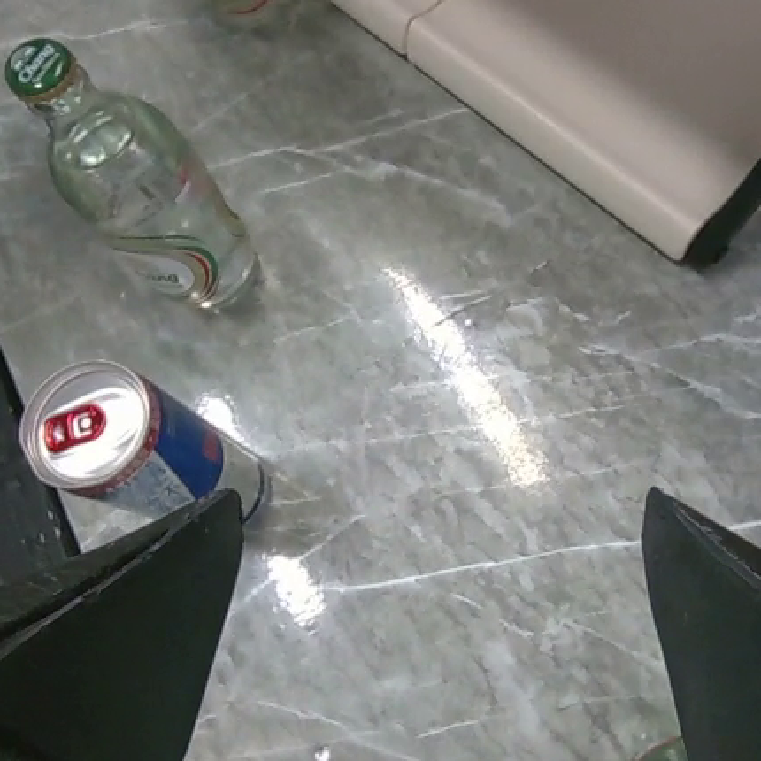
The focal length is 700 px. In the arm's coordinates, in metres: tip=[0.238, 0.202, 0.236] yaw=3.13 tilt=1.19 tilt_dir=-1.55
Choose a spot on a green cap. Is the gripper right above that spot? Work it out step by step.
Green cap: at (38, 69)
Going straight down, the gripper lands at: (489, 589)
Gap right in the picture ≈ -0.166 m
Gap up in the picture ≈ 0.186 m
Picture right, in the arm's axes = (cos(yaw), sin(yaw)) = (cos(3.13), sin(3.13)) = (-1.000, 0.012)
Picture up, in the arm's axes = (-sin(yaw), cos(yaw)) = (-0.012, -1.000)
Move = gap right × picture right + gap up × picture up = -0.166 × (-1.000, 0.012) + 0.186 × (-0.012, -1.000) = (0.164, -0.188) m
Goal = tip + move = (0.238, 0.202) + (0.164, -0.188) = (0.402, 0.014) m
Distance to move = √(0.164² + (-0.188)²) = 0.249 m
Lined up (within 0.02 m)? 0.249 ≥ 0.02, so no
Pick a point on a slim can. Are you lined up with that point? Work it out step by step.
Slim can: at (108, 438)
Going straight down, the gripper lands at: (489, 589)
Gap right in the picture ≈ -0.137 m
Gap up in the picture ≈ 0.046 m
Picture right, in the arm's axes = (cos(yaw), sin(yaw)) = (cos(3.13), sin(3.13)) = (-1.000, 0.012)
Picture up, in the arm's axes = (-sin(yaw), cos(yaw)) = (-0.012, -1.000)
Move = gap right × picture right + gap up × picture up = -0.137 × (-1.000, 0.012) + 0.046 × (-0.012, -1.000) = (0.136, -0.048) m
Goal = tip + move = (0.238, 0.202) + (0.136, -0.048) = (0.374, 0.154) m
Distance to move = √(0.136² + (-0.048)²) = 0.144 m
Lined up (within 0.02 m)? 0.144 ≥ 0.02, so no
